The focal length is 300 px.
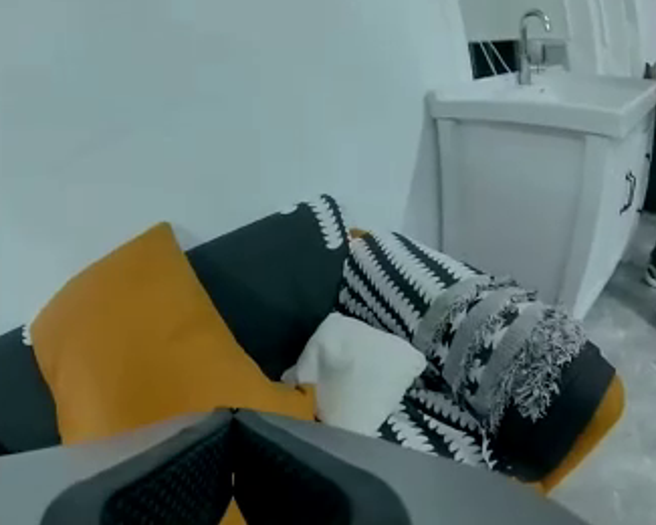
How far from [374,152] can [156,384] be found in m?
0.750

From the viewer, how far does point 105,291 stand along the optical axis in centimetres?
40.4

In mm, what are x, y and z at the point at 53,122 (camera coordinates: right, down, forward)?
(-501, -279, 393)

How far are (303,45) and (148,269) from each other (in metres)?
0.595

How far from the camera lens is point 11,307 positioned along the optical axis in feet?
1.456

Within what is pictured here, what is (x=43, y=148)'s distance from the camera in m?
0.397

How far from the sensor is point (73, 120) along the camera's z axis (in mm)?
415

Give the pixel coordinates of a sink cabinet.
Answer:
(552, 176)

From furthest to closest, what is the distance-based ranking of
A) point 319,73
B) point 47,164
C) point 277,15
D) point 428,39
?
point 428,39 > point 319,73 > point 277,15 > point 47,164

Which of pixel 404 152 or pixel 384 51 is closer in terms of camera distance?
pixel 384 51

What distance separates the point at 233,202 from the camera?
2.157ft

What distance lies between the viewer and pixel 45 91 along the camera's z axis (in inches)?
14.34

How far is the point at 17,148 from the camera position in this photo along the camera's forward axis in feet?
1.200

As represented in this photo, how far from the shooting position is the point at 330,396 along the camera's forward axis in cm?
53.0

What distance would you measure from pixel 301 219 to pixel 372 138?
305mm

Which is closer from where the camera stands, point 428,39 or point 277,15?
point 277,15

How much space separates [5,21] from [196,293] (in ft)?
2.155

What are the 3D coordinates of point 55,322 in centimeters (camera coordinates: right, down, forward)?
(-44.8, 10.6, 37.4)
